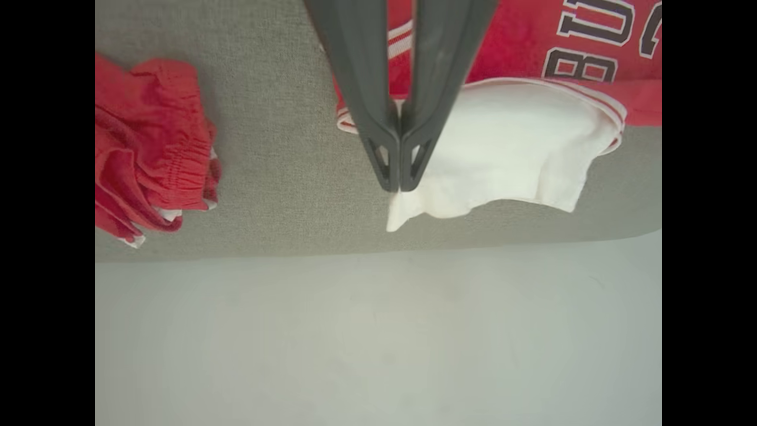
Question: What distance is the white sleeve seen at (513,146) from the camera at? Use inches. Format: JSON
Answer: {"answer_in": 5.3}

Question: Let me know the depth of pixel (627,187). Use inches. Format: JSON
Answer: {"answer_in": 13.4}

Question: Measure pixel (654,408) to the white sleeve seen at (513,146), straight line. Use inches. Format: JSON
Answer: {"answer_in": 25.7}

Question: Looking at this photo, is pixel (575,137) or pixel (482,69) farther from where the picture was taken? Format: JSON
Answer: {"answer": "pixel (482,69)"}

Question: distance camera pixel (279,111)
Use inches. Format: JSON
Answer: {"answer_in": 7.5}

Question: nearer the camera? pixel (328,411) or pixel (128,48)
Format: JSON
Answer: {"answer": "pixel (128,48)"}

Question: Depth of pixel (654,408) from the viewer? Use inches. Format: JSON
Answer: {"answer_in": 18.1}

